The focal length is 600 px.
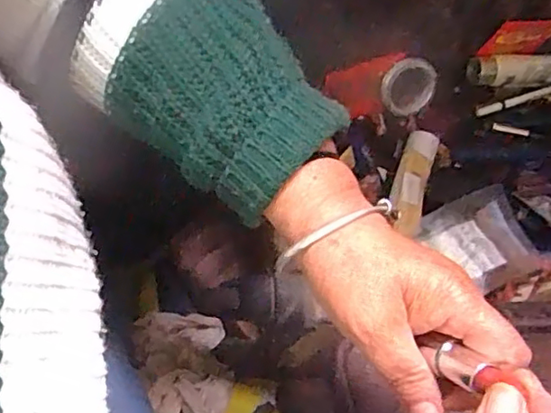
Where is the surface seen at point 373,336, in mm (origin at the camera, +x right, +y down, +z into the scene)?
(42, 56, 259)

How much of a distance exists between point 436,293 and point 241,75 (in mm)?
135

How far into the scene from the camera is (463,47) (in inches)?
29.33

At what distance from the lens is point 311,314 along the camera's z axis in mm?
483

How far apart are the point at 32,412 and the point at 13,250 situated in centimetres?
6.5

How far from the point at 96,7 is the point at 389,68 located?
52.8cm

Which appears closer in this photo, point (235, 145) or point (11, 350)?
point (11, 350)

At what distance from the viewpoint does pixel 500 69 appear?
0.754 meters

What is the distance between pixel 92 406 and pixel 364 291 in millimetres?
133

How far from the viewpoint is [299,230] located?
0.934 ft

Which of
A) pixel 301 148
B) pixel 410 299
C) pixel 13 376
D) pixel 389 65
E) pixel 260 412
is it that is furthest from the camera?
pixel 389 65

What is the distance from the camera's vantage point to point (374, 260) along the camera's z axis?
0.265m

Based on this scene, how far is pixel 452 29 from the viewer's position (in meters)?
0.728

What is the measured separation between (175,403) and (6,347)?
387mm

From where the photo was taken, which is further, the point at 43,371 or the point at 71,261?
the point at 71,261

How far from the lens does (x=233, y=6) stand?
11.95 inches

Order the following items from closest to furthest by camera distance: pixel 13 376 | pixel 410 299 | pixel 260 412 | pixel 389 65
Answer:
pixel 13 376
pixel 410 299
pixel 260 412
pixel 389 65

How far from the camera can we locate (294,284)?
1.588ft

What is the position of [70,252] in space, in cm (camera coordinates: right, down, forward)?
(-9.3, 2.1, 27.0)

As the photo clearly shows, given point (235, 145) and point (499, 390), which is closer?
point (499, 390)

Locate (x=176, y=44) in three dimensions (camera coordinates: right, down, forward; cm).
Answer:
(-4.8, -7.8, 29.4)

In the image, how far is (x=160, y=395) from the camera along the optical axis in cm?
58.3

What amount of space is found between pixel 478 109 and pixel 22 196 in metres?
0.660
